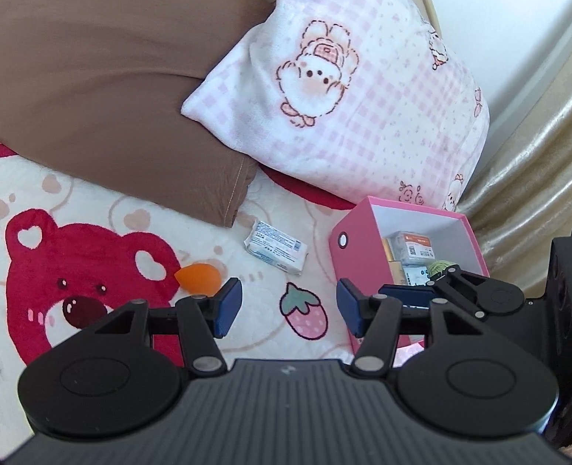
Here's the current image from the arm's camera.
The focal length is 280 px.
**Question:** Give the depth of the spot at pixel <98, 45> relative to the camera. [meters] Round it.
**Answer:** Approximately 0.22 m.

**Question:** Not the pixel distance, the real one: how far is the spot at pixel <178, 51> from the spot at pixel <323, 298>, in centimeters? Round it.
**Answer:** Approximately 38 cm.

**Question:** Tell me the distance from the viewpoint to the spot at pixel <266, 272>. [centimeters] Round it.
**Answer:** Approximately 36 cm.

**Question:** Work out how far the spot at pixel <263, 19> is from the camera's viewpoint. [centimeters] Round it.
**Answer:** Approximately 29 cm.

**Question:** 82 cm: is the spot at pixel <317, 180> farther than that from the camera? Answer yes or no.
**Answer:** No.

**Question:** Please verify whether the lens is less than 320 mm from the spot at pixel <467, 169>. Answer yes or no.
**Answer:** No.

